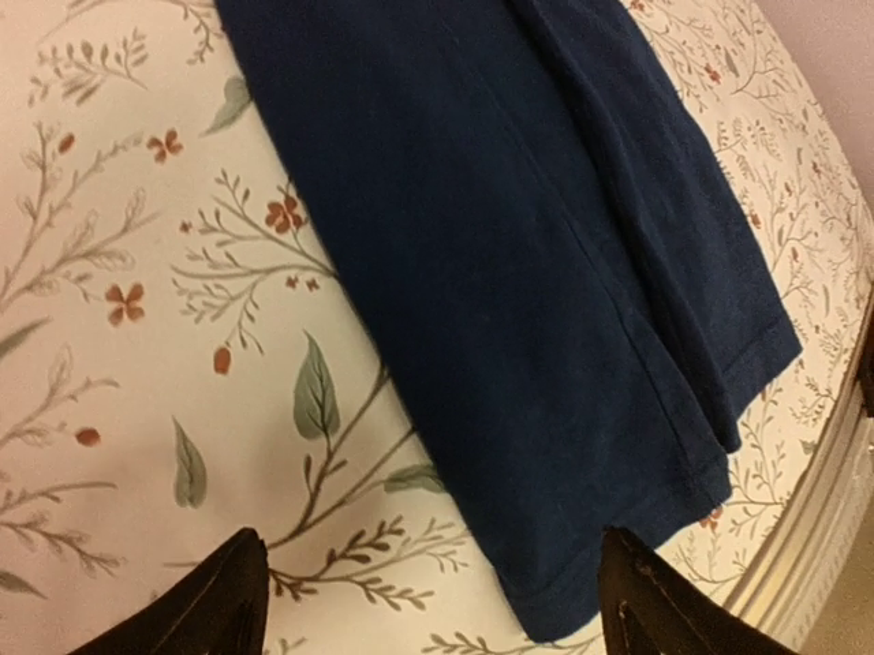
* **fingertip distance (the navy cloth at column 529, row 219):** 12.4 centimeters
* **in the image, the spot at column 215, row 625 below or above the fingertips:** below
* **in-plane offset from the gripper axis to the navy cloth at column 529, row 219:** right by 3.6 centimeters / up by 4.9 centimeters
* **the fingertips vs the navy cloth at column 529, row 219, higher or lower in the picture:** lower
